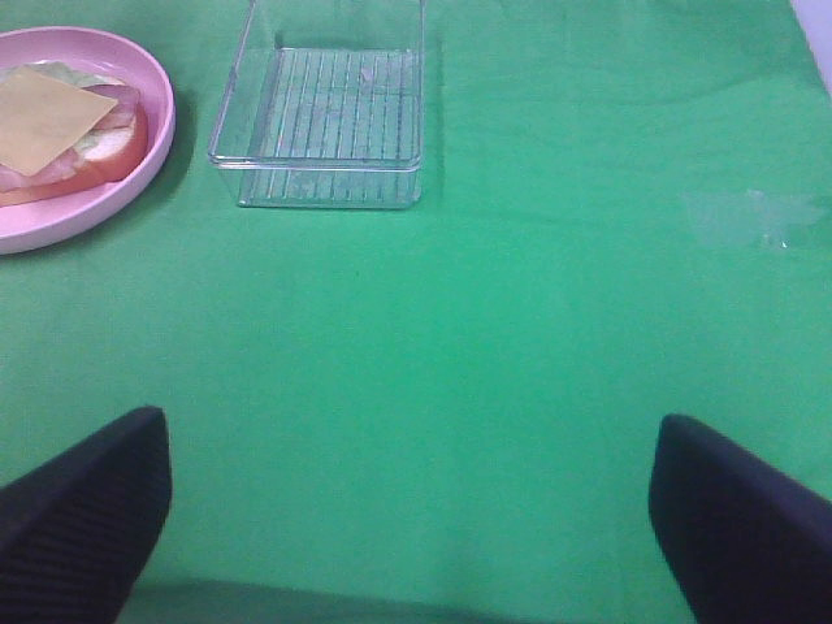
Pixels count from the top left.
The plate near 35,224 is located 39 cm from the end effector's fingertips.
